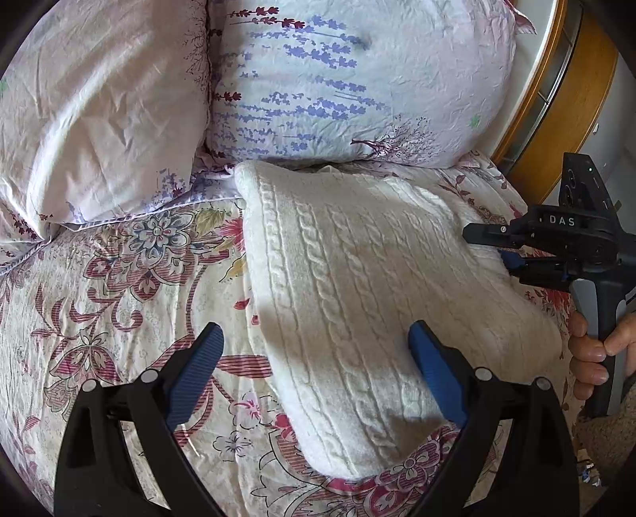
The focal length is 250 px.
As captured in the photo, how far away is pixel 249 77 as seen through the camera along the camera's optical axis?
162 millimetres

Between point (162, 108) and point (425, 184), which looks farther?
point (425, 184)

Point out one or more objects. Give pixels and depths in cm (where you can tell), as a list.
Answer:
- wooden headboard (564, 103)
- cream cable-knit sweater (357, 286)
- floral bedspread (118, 286): 15.2 cm

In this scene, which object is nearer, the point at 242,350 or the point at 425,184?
the point at 242,350

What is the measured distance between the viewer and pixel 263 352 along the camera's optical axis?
0.487 ft

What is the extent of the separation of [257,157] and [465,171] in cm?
35.7

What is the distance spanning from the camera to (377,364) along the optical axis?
0.338 ft

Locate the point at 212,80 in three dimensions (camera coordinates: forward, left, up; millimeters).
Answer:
(167, 97, 167)

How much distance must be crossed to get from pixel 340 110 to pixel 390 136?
7.1 centimetres

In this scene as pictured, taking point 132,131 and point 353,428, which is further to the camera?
point 132,131

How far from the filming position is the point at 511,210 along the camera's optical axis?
316 mm

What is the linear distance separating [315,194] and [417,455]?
0.21 meters

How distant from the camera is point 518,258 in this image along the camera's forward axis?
0.17m

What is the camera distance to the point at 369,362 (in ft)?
0.34

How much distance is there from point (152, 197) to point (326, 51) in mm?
201

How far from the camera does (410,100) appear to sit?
0.19 m

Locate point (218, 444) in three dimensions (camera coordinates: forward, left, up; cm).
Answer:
(10.7, 5.9, -11.1)

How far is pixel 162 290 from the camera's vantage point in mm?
160
